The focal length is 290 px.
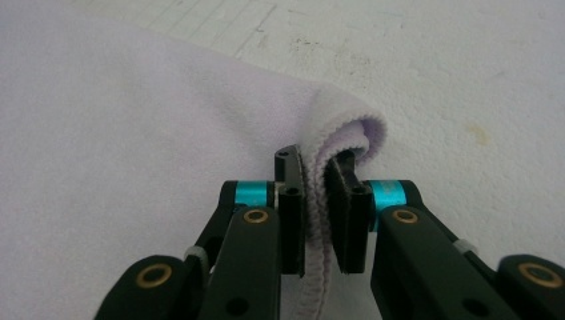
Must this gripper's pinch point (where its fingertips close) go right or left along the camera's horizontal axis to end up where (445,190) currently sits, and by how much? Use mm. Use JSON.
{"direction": "right", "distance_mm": 52}

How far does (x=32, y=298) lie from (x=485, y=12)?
0.797ft

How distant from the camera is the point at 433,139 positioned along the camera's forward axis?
117 mm

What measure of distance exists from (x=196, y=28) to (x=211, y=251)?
159mm

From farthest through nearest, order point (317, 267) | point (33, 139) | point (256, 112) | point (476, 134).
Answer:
point (33, 139) → point (256, 112) → point (476, 134) → point (317, 267)

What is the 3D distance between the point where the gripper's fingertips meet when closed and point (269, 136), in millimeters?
31

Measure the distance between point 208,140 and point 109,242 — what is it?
61 mm

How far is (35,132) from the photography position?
0.545 feet

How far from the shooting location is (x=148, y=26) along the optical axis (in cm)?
19.6

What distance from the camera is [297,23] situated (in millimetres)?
166

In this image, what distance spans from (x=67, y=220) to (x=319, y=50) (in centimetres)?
14.8

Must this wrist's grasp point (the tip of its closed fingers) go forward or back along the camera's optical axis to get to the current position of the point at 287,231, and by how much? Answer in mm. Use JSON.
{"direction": "back", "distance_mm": 36}

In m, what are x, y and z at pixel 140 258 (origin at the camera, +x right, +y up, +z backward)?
(-0.057, -0.039, -0.116)

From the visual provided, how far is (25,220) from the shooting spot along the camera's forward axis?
13.7 cm

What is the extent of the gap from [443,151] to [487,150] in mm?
16

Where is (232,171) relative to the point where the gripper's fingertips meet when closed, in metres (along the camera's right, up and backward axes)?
(-0.030, 0.004, -0.015)

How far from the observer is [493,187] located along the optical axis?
0.10m

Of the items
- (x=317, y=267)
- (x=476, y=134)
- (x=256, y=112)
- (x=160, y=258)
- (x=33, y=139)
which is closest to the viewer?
(x=160, y=258)

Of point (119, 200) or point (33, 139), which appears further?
point (33, 139)

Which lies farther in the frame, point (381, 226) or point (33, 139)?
point (33, 139)

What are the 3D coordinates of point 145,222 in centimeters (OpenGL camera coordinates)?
(-5.8, -2.6, -12.4)

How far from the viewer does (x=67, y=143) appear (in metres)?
0.16

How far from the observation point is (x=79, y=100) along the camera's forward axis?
172mm

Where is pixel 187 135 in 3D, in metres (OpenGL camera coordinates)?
(-0.046, 0.013, -0.143)

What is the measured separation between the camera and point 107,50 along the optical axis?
19.2 cm

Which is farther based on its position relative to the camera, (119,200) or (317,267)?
(119,200)

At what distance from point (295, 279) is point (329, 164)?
37 mm
